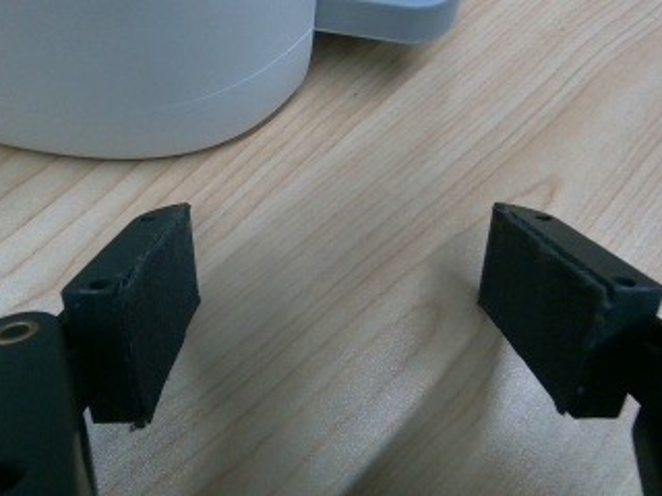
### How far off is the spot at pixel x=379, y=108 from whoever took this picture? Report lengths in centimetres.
13.2 cm.

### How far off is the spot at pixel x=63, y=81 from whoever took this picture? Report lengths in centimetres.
9.1 cm.

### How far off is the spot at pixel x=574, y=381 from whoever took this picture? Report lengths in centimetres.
6.5 cm.

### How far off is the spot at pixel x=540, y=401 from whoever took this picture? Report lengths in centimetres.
9.9 cm.

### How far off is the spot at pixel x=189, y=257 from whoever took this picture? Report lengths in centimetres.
8.9 cm.

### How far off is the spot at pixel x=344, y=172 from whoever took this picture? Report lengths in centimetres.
12.1 cm.

